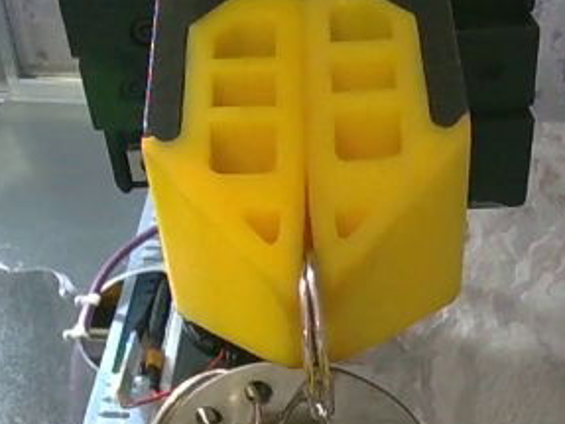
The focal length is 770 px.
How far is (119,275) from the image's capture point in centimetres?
56.2

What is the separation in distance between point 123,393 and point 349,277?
39.3cm

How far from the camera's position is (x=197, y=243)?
0.113m

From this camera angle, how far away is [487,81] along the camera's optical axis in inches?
6.58

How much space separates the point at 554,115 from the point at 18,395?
0.562 meters

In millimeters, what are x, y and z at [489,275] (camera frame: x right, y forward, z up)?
(152, 560, -46)

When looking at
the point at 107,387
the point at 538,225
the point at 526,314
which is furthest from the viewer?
the point at 538,225

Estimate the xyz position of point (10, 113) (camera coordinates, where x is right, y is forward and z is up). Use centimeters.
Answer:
(-24.8, 70.9, 9.0)

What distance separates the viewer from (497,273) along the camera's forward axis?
560mm

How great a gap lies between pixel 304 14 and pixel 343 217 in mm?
43

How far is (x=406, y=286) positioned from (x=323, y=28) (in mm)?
46

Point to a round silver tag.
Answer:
(245, 409)

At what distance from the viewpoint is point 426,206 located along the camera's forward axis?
4.30 inches

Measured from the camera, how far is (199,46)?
12.9 cm

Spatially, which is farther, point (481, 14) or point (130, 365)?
point (130, 365)

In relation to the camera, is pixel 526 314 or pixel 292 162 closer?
pixel 292 162

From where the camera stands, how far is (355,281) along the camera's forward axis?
104mm

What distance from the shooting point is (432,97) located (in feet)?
0.386
